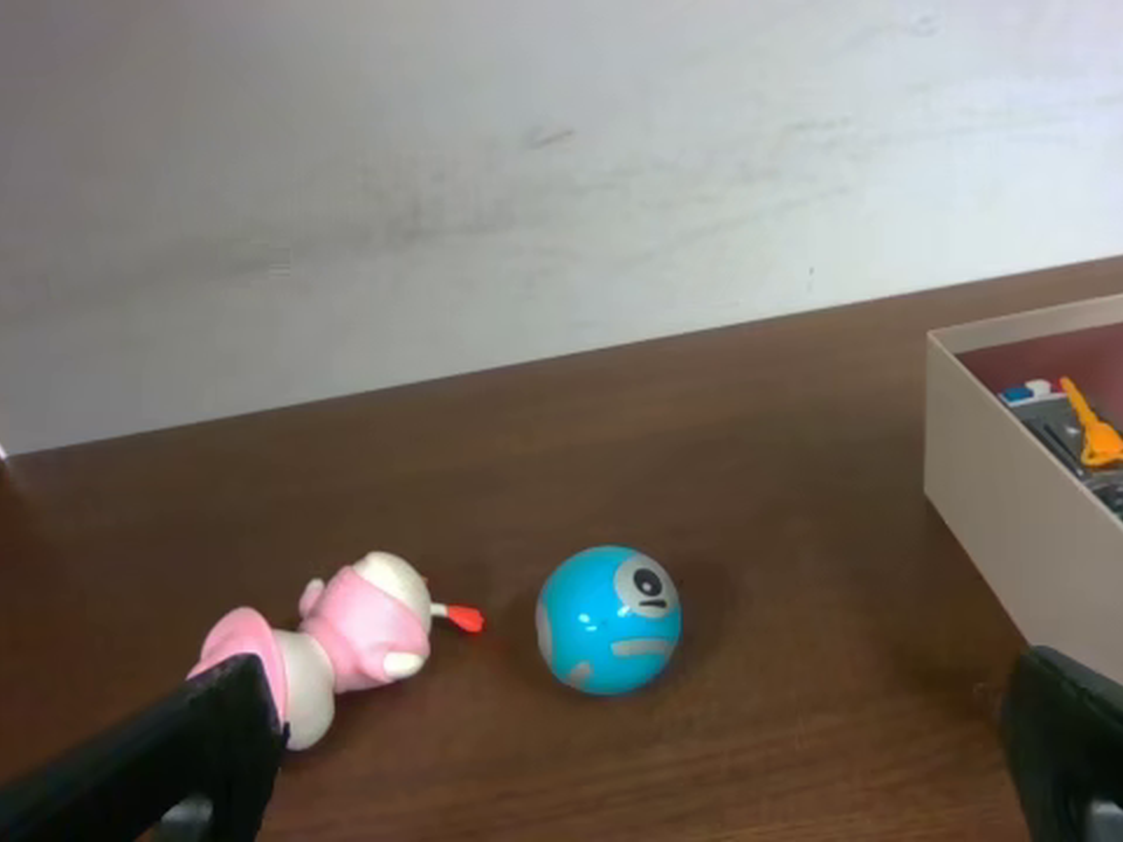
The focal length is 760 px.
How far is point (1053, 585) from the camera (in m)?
0.273
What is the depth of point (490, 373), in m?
0.632
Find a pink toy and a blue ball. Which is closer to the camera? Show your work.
Pink toy: at (356, 646), depth ~ 32.1 cm
Blue ball: at (607, 604), depth ~ 28.9 cm
Compare the depths: 28.9 < 32.1
Closer: blue ball
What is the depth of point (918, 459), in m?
0.424
